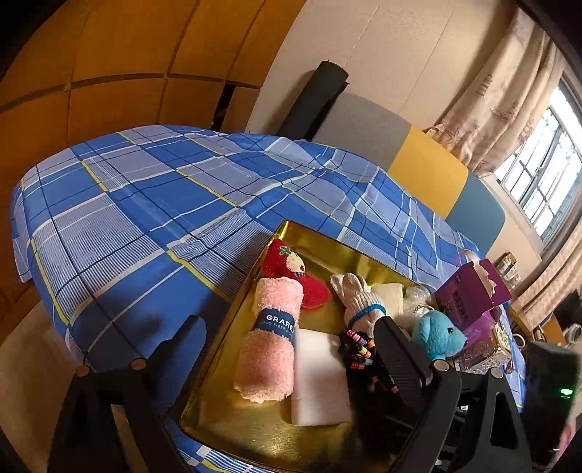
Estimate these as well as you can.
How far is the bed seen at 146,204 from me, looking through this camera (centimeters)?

approximately 28.8 centimeters

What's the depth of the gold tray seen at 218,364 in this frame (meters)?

approximately 0.179 meters

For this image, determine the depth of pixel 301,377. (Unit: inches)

approximately 7.0 inches

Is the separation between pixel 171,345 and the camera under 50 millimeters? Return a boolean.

false

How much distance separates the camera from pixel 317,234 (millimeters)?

approximately 315 millimeters

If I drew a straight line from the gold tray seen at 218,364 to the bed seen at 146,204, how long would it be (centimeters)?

approximately 26.0 centimeters

